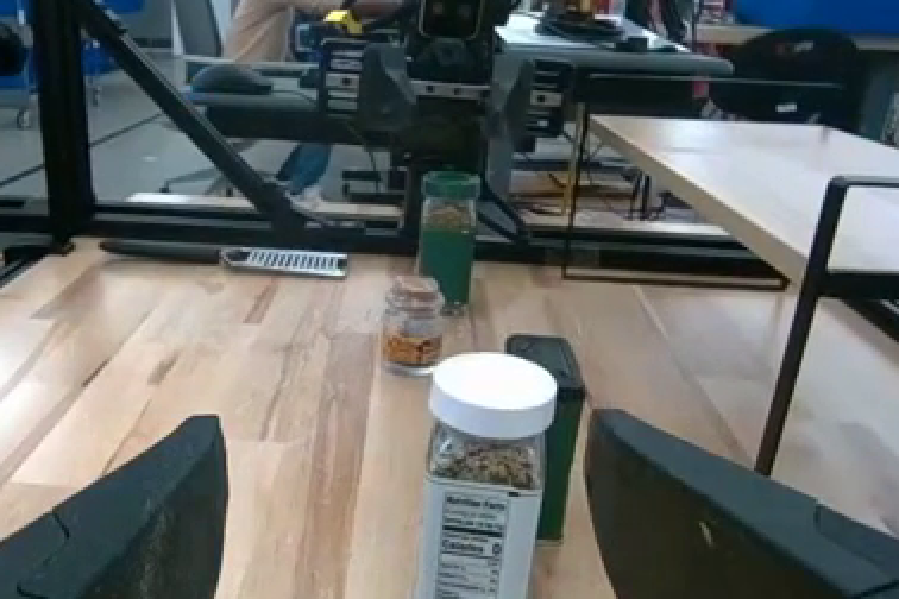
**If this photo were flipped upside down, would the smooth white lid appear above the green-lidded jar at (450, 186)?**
yes

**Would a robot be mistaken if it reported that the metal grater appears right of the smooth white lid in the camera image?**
yes

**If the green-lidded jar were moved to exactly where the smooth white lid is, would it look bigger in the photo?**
yes

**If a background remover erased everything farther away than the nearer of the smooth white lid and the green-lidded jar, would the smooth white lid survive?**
yes

